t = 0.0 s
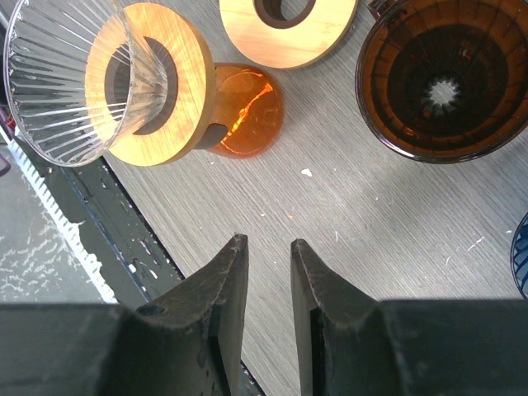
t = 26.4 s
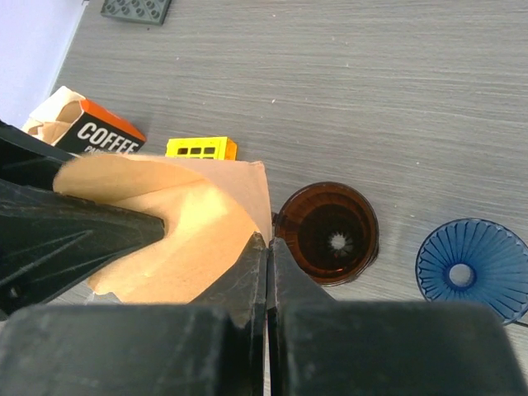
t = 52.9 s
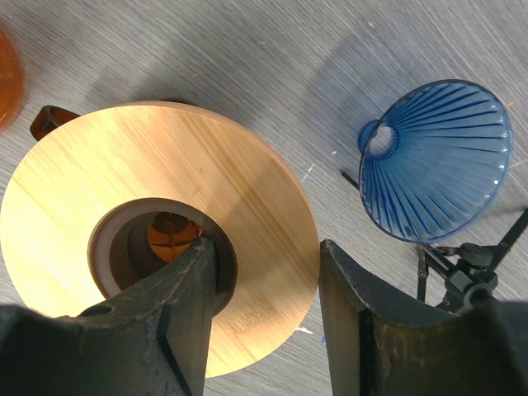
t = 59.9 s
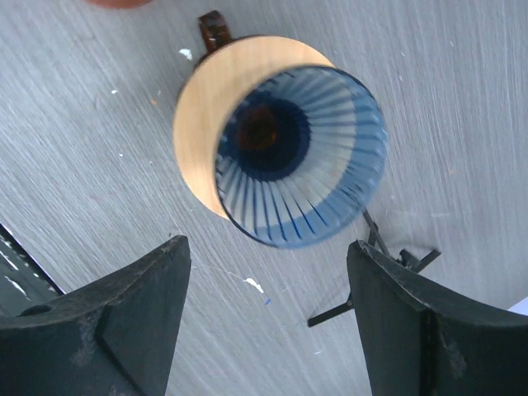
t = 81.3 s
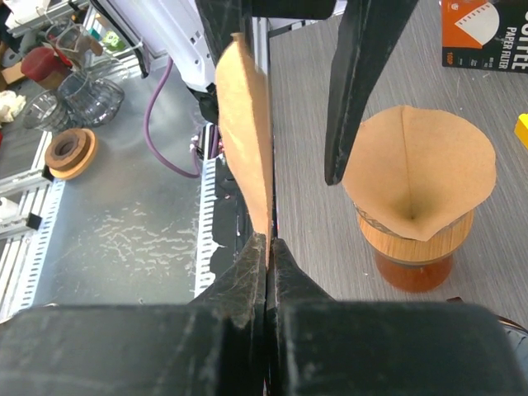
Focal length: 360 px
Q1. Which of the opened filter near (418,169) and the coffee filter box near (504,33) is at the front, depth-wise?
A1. the opened filter

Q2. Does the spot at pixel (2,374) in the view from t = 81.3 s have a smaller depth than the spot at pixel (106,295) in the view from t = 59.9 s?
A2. yep

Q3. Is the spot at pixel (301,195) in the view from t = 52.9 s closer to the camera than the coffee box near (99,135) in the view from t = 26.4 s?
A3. yep

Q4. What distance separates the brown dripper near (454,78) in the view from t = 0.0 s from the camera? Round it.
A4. 27 centimeters

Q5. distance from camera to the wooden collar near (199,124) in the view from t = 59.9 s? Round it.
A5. 21 centimeters

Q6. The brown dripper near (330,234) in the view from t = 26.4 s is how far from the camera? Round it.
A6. 43 centimeters

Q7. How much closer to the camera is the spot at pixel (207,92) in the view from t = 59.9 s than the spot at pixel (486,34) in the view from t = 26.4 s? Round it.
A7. 22 centimeters

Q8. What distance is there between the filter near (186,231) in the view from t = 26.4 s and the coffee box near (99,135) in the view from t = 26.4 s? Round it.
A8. 39 centimeters

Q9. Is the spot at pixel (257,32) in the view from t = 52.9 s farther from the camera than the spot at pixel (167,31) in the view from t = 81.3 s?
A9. nope

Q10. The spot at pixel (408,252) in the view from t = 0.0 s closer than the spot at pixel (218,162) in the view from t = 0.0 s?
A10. yep

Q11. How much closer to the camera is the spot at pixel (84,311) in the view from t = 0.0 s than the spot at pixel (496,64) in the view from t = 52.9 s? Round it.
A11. 23 centimeters

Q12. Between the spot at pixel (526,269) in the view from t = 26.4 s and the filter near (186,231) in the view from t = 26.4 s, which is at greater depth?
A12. the spot at pixel (526,269) in the view from t = 26.4 s

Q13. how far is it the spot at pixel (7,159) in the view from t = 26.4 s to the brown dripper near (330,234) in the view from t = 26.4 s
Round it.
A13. 34 centimeters

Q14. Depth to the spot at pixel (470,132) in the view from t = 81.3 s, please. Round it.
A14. 25 centimeters

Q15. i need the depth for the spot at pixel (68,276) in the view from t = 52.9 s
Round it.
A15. 14 centimeters

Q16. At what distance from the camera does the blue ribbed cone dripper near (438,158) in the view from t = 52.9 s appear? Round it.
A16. 24 centimeters

